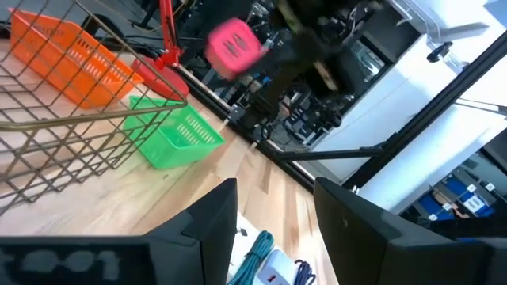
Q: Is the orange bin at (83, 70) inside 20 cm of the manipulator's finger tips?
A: no
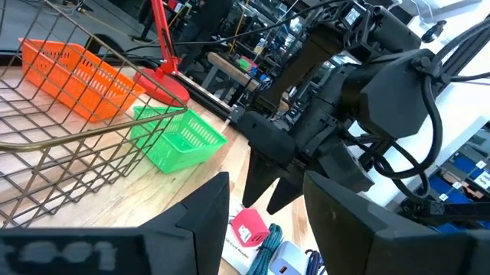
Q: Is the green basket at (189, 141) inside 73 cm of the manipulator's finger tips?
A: yes
